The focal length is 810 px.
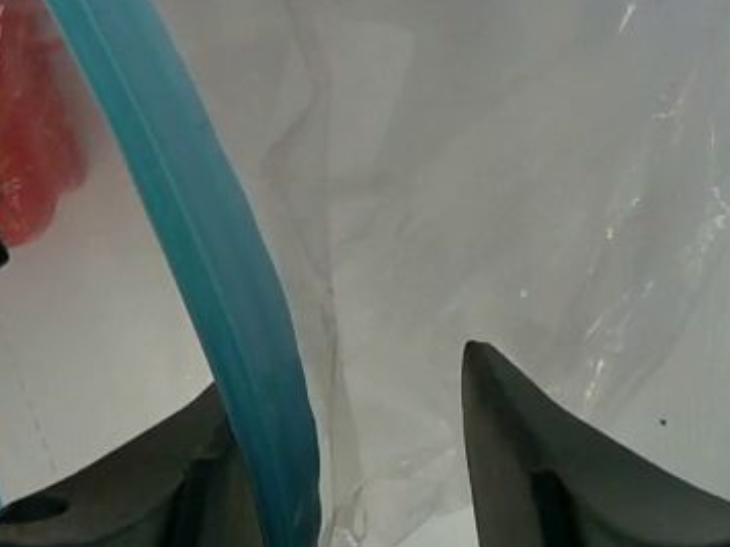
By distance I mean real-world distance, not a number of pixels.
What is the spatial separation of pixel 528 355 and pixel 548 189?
7.2 centimetres

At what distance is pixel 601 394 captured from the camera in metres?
0.347

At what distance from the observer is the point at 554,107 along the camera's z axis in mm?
326

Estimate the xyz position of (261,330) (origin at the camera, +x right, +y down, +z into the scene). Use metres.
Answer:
(-0.012, 0.007, 0.097)

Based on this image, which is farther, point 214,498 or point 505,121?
point 505,121

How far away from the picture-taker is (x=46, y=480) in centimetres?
38.6

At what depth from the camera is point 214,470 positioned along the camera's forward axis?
0.090m

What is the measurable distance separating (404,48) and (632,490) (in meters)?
0.273

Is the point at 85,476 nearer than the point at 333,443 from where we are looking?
Yes

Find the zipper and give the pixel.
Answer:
(130, 64)

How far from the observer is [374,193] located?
0.341m

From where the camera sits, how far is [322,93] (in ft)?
1.102

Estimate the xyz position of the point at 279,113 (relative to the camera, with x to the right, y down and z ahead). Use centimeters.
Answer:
(-3.6, -6.8, 33.9)

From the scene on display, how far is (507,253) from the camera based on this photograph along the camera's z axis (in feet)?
1.116

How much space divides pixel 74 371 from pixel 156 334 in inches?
1.75

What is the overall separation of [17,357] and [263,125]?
16.0 cm

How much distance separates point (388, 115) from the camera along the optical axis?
33.5 centimetres

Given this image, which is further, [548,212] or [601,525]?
[548,212]
